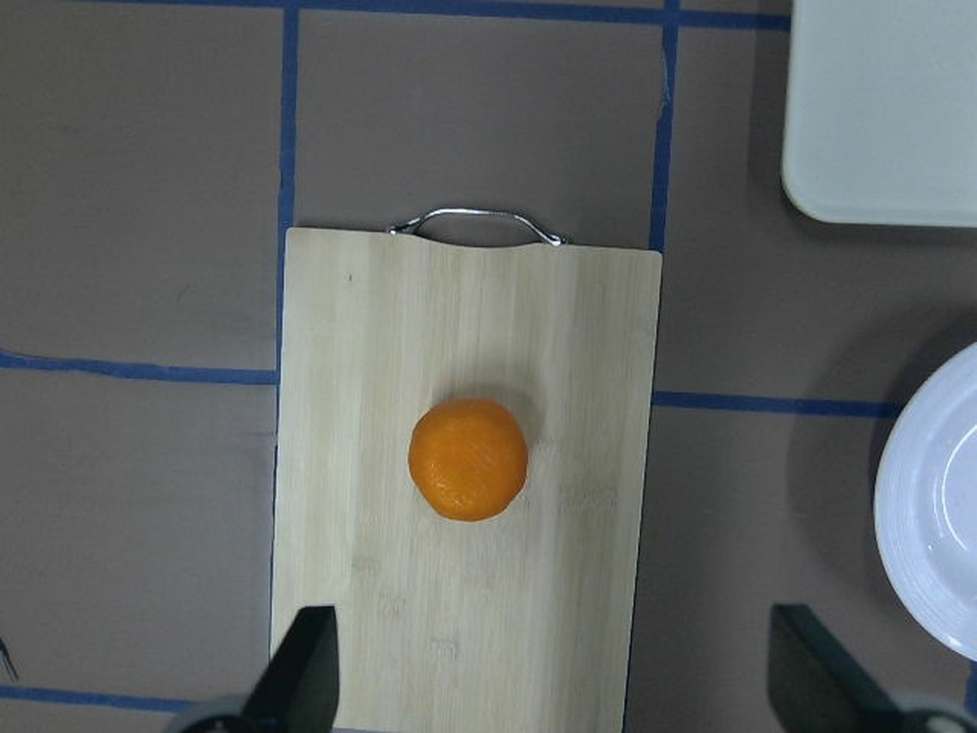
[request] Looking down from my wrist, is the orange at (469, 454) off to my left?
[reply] yep
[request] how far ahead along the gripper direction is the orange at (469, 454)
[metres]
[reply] 0.233 meters
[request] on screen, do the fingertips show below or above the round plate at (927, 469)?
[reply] below
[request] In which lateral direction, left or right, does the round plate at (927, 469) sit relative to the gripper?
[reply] right
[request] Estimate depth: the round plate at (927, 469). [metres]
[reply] 0.444 meters
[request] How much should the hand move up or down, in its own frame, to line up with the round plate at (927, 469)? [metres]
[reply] down: 0.037 meters
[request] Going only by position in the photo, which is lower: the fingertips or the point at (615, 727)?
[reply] the point at (615, 727)
